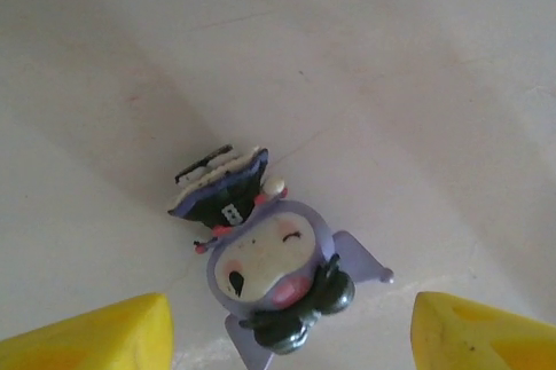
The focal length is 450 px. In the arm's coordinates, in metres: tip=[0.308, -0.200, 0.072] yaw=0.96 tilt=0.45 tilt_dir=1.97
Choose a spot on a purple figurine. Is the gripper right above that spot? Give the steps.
Purple figurine: pixel (282, 272)
Going straight down, the gripper lands at: (271, 280)
Gap right in the picture ≈ 0.002 m
Gap up in the picture ≈ 0.002 m
Picture right, in the arm's axes = (cos(yaw), sin(yaw)) = (cos(0.96), sin(0.96)) = (0.574, 0.819)
Picture up, in the arm's axes = (-sin(yaw), cos(yaw)) = (-0.819, 0.574)
Move = gap right · picture right + gap up · picture up = 0.002 · (0.574, 0.819) + 0.002 · (-0.819, 0.574) = (0.000, 0.003) m
New position = tip + move = (0.308, -0.200) + (0.000, 0.003) = (0.308, -0.197) m
Distance to move = √(0.000² + 0.003²) = 0.003 m
Lined up (within 0.02 m)? 0.003 < 0.02, so yes
